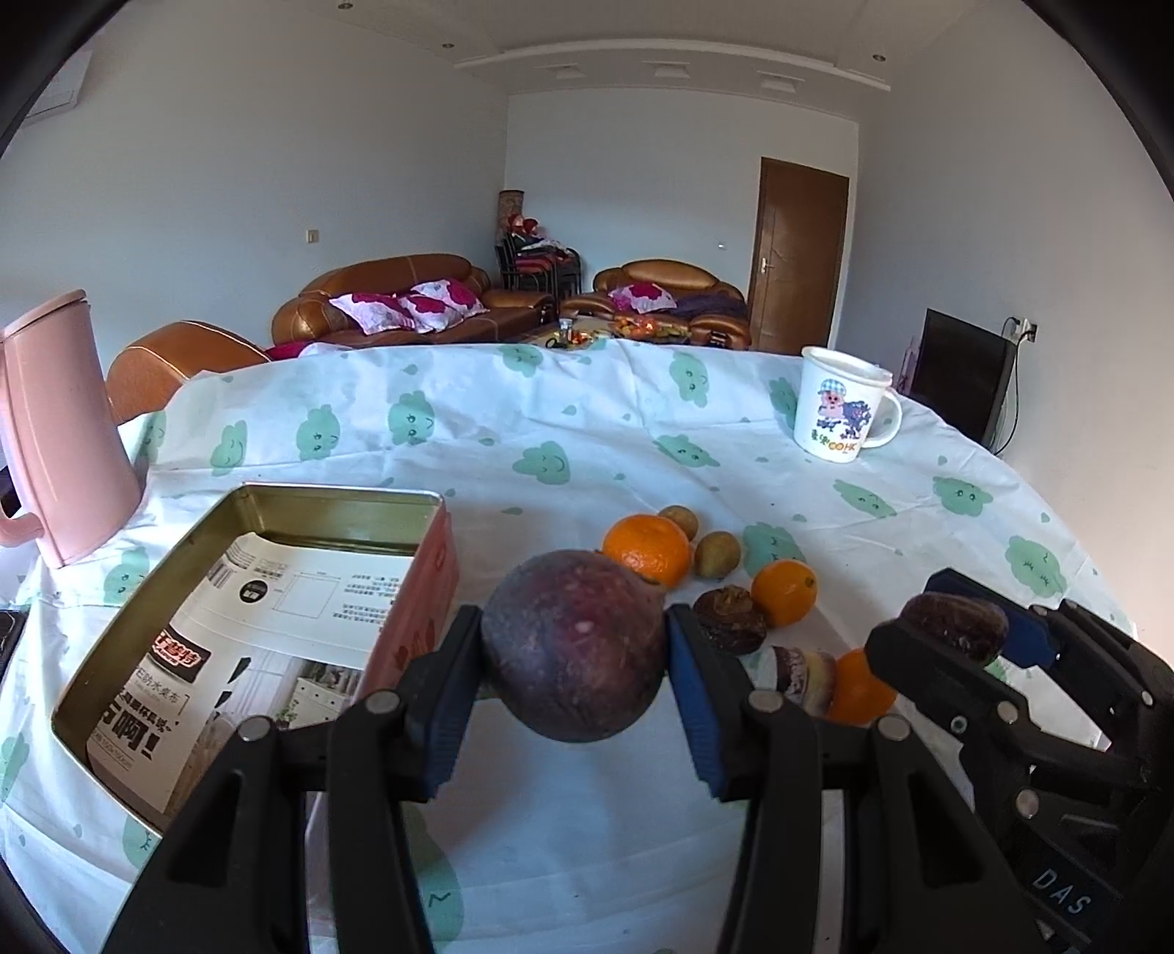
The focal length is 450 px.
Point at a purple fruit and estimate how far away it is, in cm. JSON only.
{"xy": [572, 630], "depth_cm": 9.3}
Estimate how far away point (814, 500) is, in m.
0.324
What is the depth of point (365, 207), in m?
2.400
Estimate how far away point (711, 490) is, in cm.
32.1
